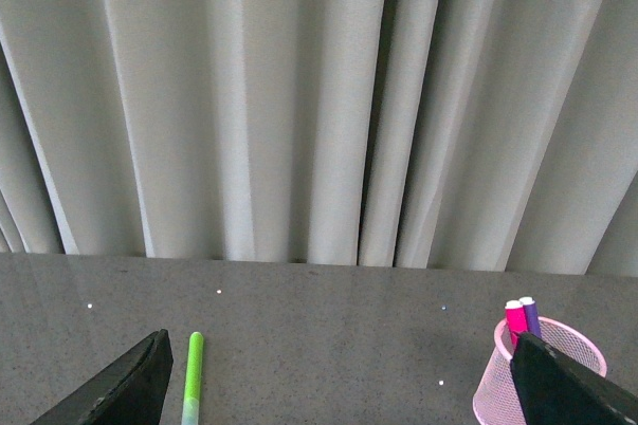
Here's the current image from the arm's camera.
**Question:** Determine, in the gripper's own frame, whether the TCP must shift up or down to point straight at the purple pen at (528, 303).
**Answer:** Down

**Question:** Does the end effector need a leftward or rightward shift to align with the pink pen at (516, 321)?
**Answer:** Right

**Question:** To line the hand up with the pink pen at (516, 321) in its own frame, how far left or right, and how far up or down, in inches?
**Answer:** 7.3 in right / 6.6 in down

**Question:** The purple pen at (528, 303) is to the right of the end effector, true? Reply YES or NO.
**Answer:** YES

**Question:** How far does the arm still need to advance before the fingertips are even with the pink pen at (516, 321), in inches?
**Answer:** About 8.7 in

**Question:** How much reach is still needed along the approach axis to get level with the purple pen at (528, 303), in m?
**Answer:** About 0.226 m

